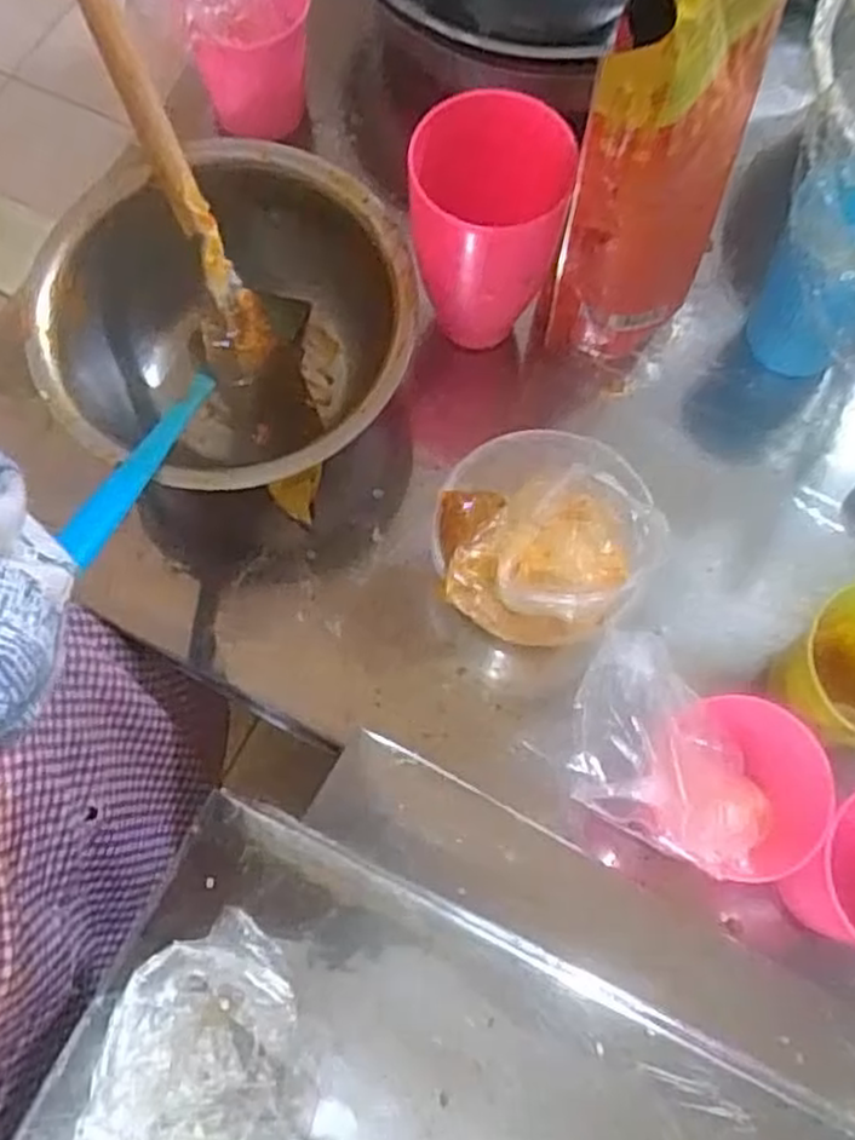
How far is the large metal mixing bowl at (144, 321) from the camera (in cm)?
48.6
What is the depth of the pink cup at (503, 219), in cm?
48.5
